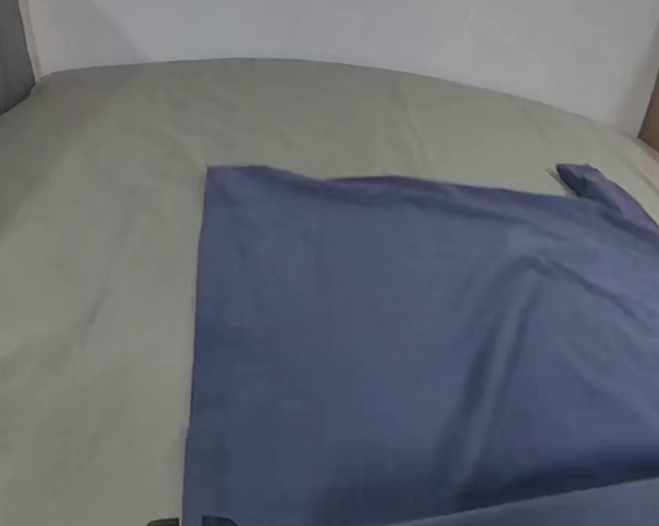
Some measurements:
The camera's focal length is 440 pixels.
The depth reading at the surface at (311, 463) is 20 centimetres.
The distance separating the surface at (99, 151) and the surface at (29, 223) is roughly 15 centimetres.
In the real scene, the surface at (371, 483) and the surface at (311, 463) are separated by 3 centimetres, point to point.
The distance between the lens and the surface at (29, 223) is 32 centimetres.
